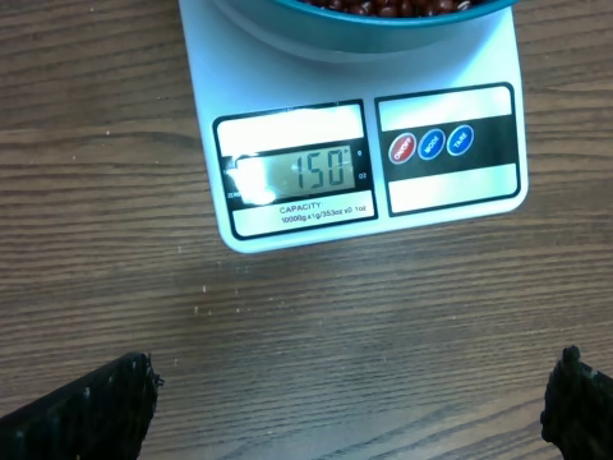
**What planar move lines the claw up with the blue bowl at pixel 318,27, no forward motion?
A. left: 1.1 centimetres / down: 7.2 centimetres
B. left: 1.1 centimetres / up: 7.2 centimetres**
B

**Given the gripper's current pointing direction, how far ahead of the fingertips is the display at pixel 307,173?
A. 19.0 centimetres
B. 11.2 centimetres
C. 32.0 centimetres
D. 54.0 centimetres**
B

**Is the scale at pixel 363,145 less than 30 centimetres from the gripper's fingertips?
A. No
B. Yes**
B

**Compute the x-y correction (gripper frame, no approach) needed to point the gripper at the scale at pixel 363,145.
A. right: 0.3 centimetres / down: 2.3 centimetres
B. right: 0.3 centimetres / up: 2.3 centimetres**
B

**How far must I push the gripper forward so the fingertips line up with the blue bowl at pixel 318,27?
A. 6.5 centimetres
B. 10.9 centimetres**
A

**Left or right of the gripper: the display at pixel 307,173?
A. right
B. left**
B

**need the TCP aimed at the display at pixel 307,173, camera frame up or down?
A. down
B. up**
B

